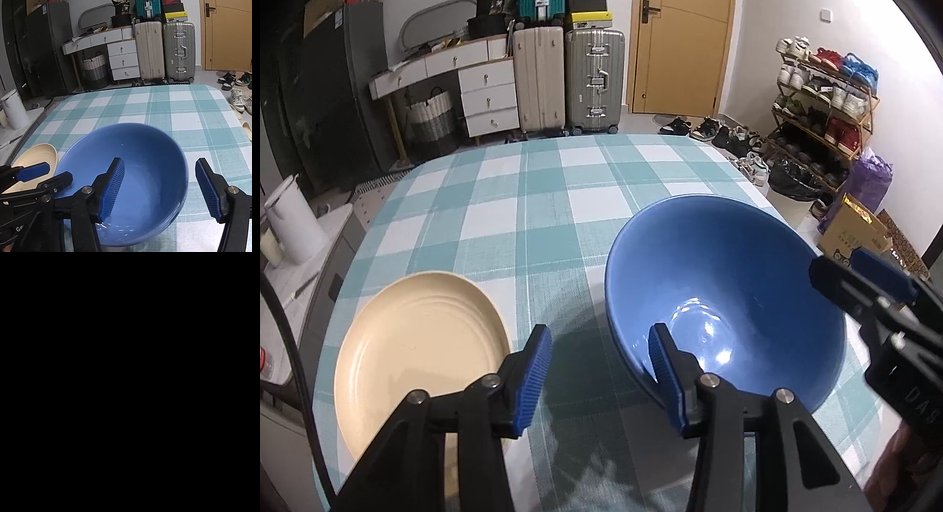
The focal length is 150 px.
Which sits closer to the camera, point (119, 64) or the plate at (36, 155), in this frame? Answer: The plate at (36, 155), by the look of it.
How far off is the tablecloth at (176, 111) from whoever took this picture (meters)? No need to be exact. Answer: The tablecloth at (176, 111) sits about 0.4 m away.
What's the distance to point (152, 115) from the camera position (meters)? No need to be exact. Answer: Roughly 0.4 m from the viewpoint.
Find the distance between the tablecloth at (176, 111) and the plate at (36, 155). Report lengths in meters. No need to be exact. Answer: Around 0.4 m.
Tell me how far into the scene point (105, 82) sits, measured from the camera. Report lengths in meters. No need to be exact. Answer: I'd say 1.9 m.
